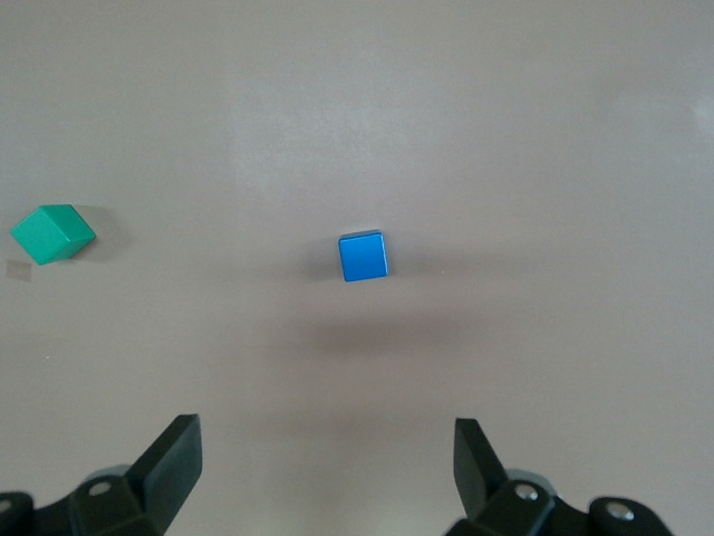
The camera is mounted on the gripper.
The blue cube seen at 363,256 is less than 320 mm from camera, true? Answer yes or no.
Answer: No.
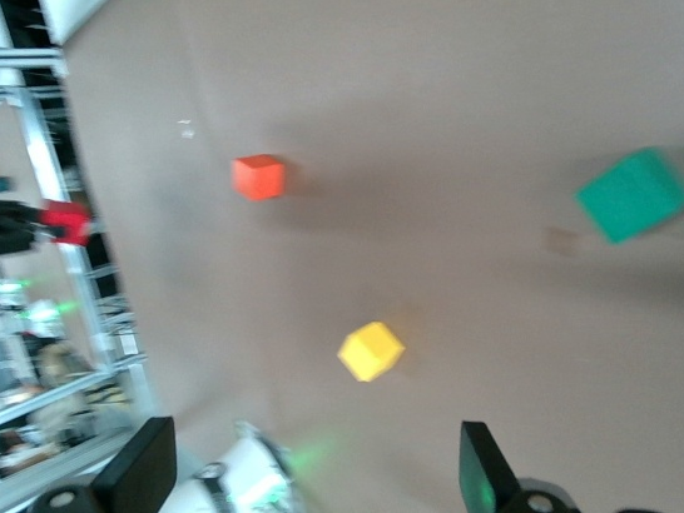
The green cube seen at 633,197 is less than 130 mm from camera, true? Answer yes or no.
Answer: No.
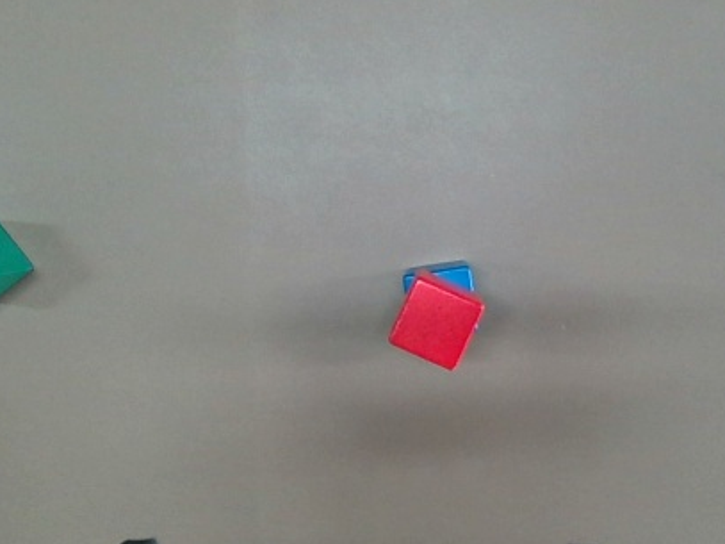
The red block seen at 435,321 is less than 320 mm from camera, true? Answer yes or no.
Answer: No.
